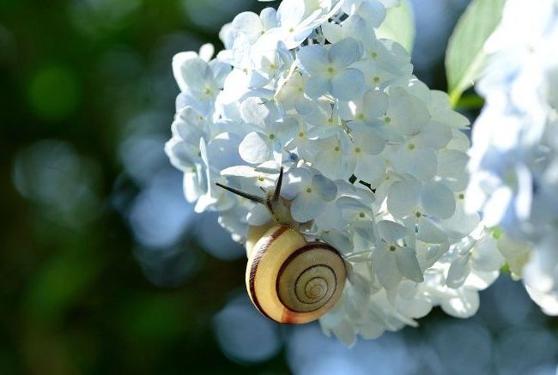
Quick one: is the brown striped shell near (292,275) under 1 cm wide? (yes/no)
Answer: No.
